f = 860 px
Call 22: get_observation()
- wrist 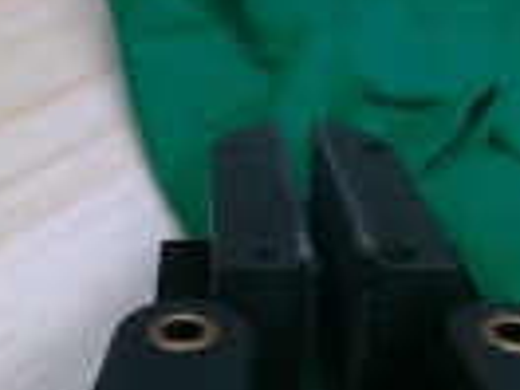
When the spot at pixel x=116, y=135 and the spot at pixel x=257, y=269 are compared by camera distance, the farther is the spot at pixel x=116, y=135.
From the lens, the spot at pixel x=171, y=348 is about 6.9 centimeters away.
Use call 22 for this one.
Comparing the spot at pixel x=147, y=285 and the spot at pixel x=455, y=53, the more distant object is the spot at pixel x=455, y=53.
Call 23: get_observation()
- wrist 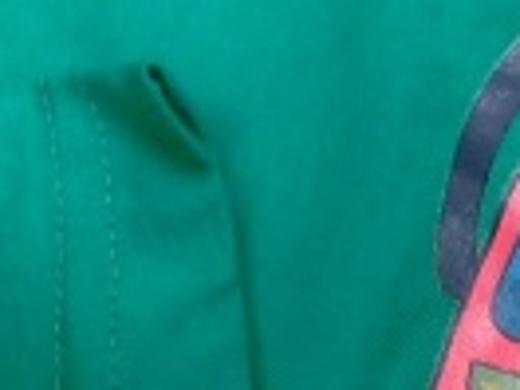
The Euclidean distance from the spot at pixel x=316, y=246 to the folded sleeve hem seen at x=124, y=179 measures 2.2 centimeters.
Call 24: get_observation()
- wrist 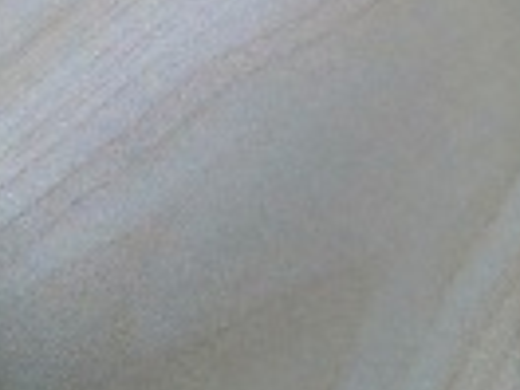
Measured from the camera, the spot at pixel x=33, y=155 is 10.6 centimeters away.
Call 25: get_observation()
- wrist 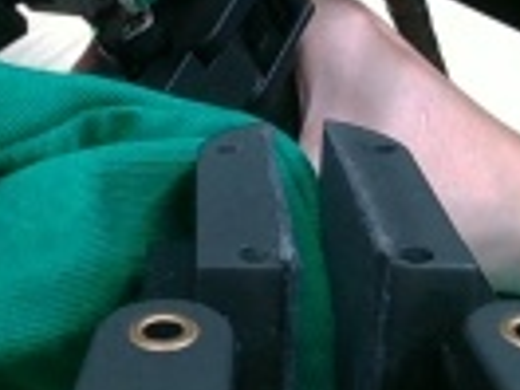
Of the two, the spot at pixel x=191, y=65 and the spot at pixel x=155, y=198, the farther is the spot at pixel x=191, y=65.
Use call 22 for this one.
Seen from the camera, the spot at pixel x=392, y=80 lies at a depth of 18.8 centimeters.
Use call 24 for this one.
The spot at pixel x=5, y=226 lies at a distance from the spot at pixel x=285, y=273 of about 3.4 centimeters.
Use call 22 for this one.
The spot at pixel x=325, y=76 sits 18.0 centimeters from the camera.
